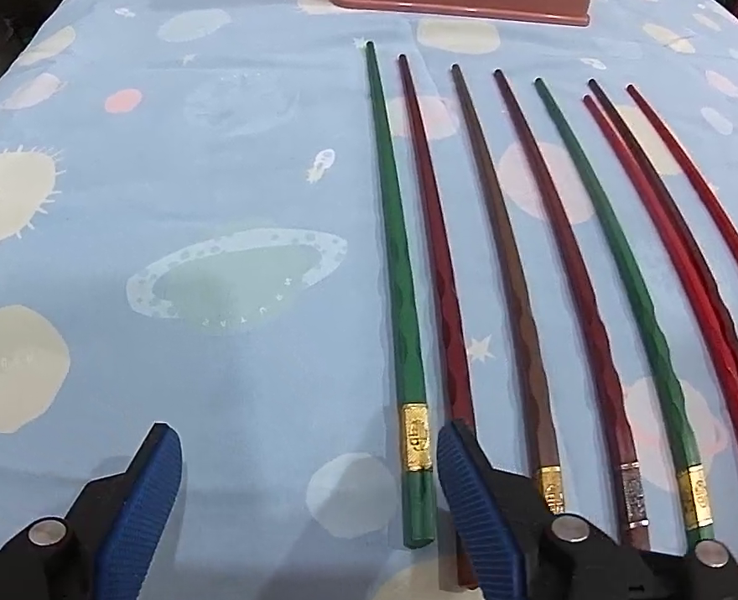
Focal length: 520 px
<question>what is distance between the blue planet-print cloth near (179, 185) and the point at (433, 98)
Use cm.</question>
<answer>12.5 cm or so.</answer>
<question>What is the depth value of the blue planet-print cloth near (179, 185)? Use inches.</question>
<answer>7.5 in from the camera.</answer>
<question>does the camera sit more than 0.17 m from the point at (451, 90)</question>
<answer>Yes</answer>
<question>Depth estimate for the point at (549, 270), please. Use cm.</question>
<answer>Estimated at 18.0 cm.</answer>
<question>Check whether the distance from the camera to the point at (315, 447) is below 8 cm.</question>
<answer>No</answer>
